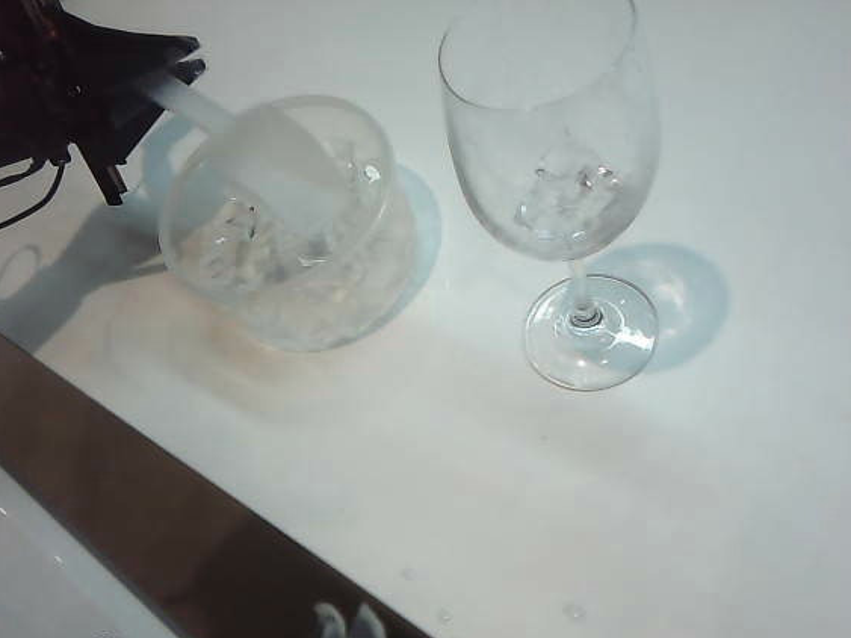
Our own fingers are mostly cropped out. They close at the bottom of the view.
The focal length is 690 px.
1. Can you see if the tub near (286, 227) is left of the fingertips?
Yep.
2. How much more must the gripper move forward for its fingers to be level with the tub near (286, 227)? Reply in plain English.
Looks like 37.1 cm.
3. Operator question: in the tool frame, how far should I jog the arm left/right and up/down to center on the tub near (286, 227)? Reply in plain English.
Go 8.3 cm to the left and 8.1 cm down.
